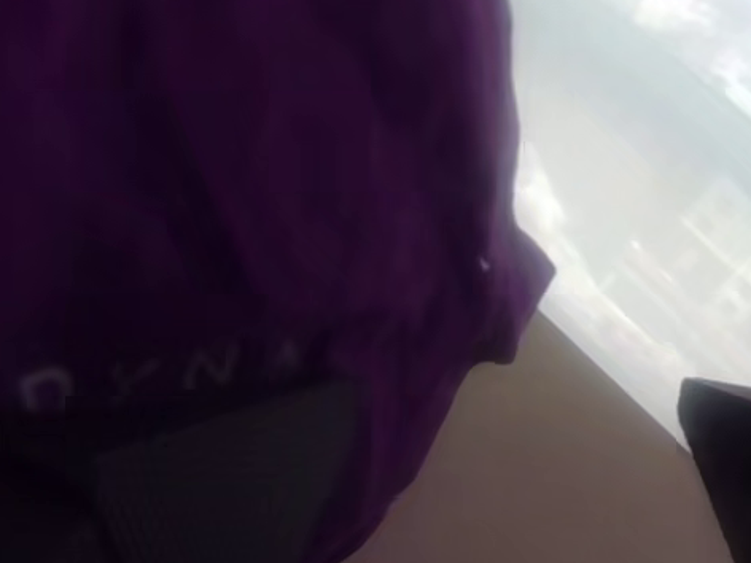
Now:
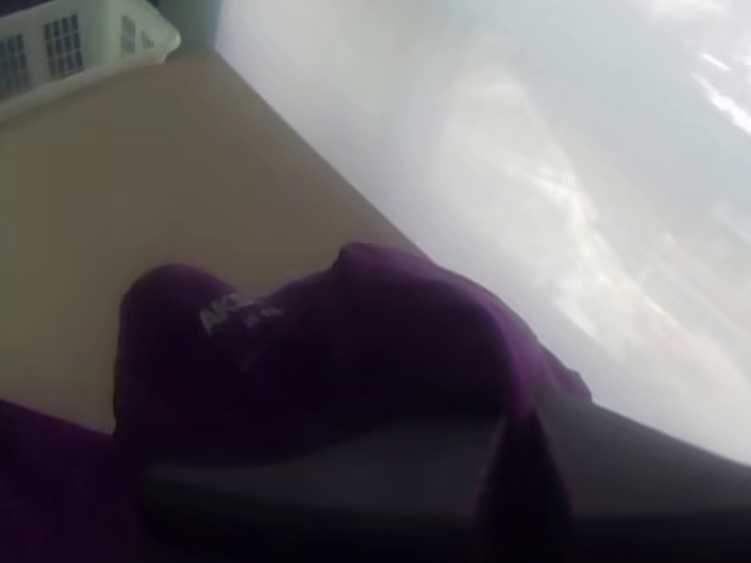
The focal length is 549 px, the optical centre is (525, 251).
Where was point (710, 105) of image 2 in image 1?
[688, 114]
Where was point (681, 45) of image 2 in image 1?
[664, 53]
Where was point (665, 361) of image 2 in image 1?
[626, 369]
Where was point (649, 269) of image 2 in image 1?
[615, 275]
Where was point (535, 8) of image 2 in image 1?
[519, 9]
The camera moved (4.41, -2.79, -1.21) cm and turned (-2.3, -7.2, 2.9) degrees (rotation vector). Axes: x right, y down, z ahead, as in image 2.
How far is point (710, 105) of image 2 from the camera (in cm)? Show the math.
Match in image 1: (688, 114)
Lens distortion: too large to triangulate
Estimated depth ~ 56.8 cm
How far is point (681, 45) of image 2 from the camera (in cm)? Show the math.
Match in image 1: (664, 53)
Lens distortion: too large to triangulate
Estimated depth ~ 55.8 cm
